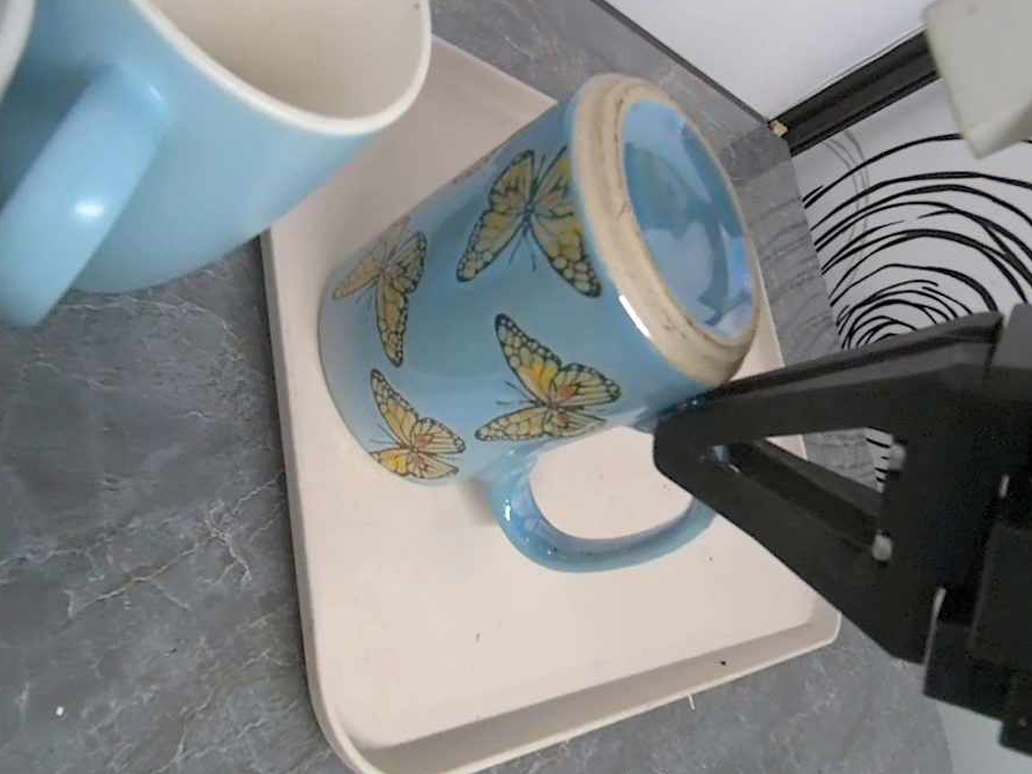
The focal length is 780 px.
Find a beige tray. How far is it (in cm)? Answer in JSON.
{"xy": [472, 654], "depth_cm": 27.1}
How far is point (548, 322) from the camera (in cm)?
20.1
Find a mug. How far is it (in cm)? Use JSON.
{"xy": [556, 303], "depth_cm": 19.7}
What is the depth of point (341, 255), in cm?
27.6
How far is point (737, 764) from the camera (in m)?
0.374
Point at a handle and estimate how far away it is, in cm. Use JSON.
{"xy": [62, 207], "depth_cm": 11.7}
